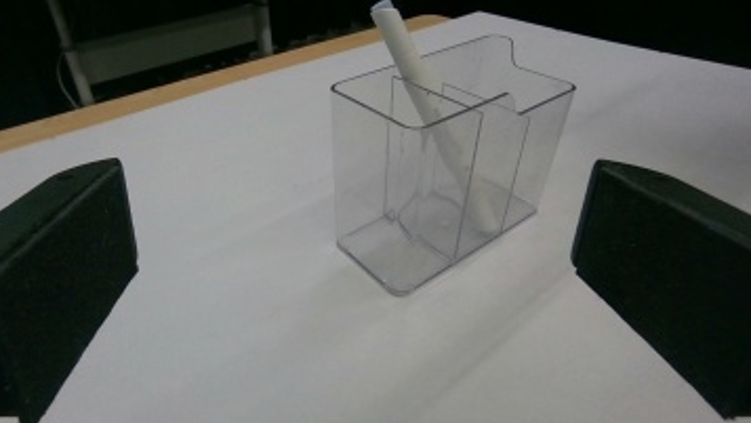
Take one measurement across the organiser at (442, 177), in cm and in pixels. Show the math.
Physical span ≈ 13.1 cm
Edges: (335, 199), (560, 129)
Apparent span = √((560 − 335)² + (199 − 129)²) = 236 px
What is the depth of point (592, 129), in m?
0.388
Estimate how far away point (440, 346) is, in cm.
22.3
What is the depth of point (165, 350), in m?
0.229
